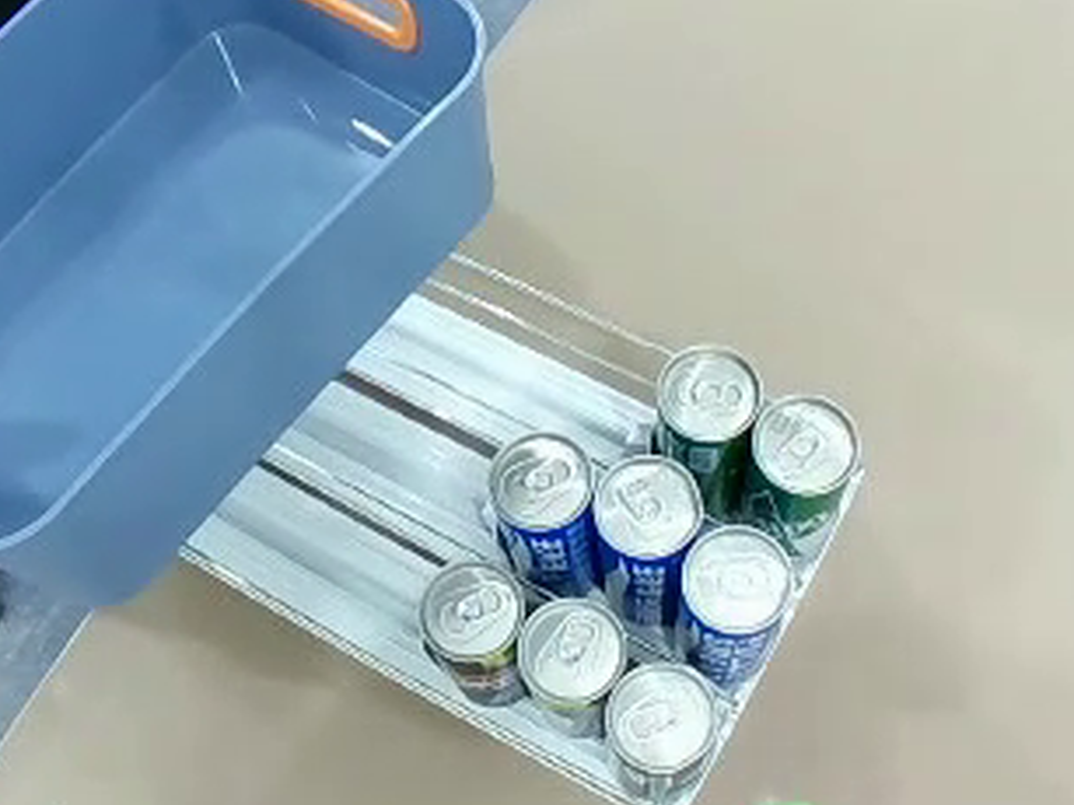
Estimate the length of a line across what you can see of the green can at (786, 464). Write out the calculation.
Actual size ≈ 5.1 cm
Edges: (752, 447), (846, 494)
Size in the image = √((846 − 752)² + (494 − 447)²) = 105 px
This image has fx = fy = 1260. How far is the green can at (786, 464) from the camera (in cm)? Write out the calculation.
Depth = focal length × actual size / size in the image = 1260 × 5.1 / 105 = 61.2 cm
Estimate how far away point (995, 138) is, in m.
0.780
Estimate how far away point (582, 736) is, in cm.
67.0
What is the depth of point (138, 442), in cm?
42.3
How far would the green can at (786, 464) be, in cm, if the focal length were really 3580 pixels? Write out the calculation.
Depth = focal length × actual size / size in the image = 3580 × 5.1 / 105 = 173.9 cm
